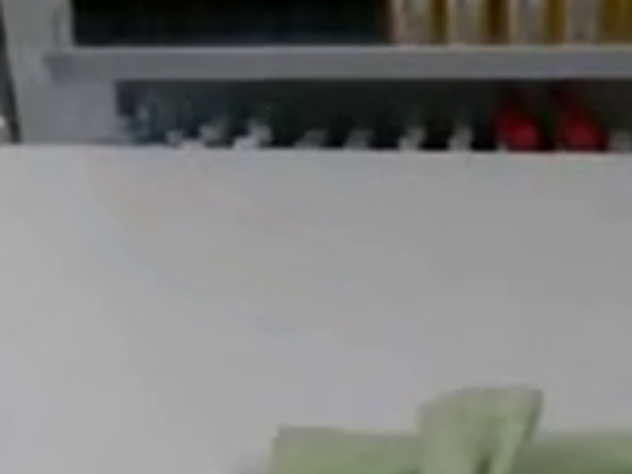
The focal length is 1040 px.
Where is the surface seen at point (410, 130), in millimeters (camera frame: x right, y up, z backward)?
(140, 153, -1544)

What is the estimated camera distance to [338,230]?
0.477 meters

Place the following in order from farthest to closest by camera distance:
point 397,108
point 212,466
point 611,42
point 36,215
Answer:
1. point 397,108
2. point 611,42
3. point 36,215
4. point 212,466

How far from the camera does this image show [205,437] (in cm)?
30.3

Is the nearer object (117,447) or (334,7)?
(117,447)

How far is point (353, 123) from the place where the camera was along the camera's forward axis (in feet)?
5.258

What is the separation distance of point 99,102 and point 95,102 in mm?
16

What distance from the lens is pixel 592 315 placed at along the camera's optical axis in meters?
0.376

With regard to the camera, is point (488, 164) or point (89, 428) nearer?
point (89, 428)

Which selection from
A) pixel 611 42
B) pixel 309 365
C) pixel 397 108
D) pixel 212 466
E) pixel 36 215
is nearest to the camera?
pixel 212 466

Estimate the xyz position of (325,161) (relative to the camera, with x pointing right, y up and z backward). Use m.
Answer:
(0.006, 0.041, -0.589)

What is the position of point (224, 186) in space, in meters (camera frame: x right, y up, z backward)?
(-0.047, 0.025, -0.551)

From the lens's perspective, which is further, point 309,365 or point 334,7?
point 334,7

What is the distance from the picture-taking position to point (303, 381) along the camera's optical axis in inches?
13.23

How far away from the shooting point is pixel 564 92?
5.015 ft

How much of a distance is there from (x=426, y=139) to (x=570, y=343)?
1.180 metres

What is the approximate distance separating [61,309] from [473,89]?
4.102ft

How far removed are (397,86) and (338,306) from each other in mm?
1259

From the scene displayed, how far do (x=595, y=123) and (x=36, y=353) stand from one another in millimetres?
1176

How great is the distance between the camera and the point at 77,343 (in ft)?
1.218

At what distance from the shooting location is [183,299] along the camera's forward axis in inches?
15.99

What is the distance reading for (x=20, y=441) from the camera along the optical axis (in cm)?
30.6

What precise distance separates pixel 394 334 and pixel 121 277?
0.419 feet
